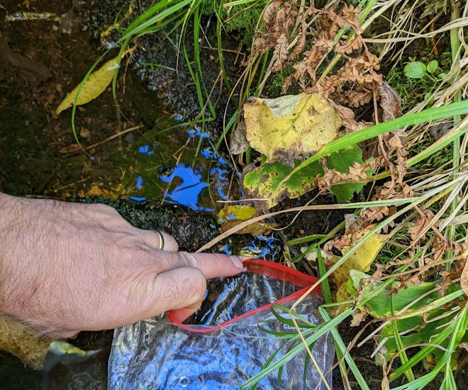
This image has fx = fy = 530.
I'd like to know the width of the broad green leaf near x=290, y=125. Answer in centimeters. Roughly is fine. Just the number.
8
